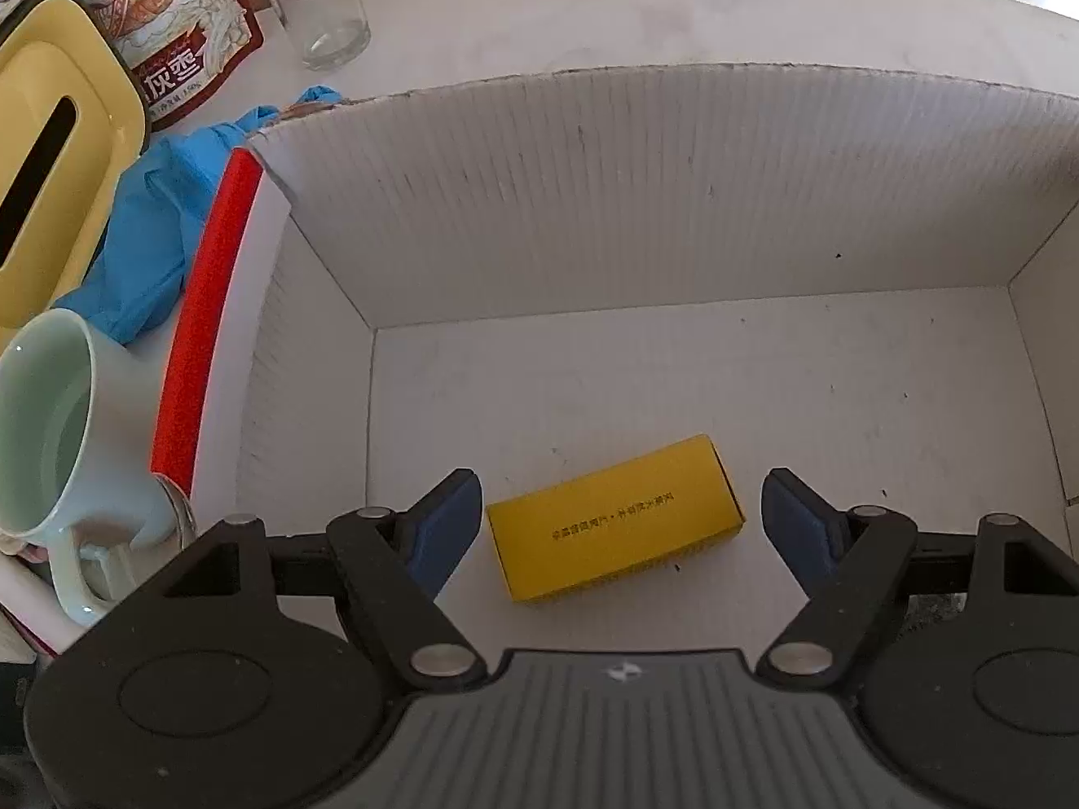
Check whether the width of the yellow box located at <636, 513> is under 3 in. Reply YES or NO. YES
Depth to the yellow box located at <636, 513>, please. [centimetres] 16.6
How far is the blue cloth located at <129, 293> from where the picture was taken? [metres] 0.210
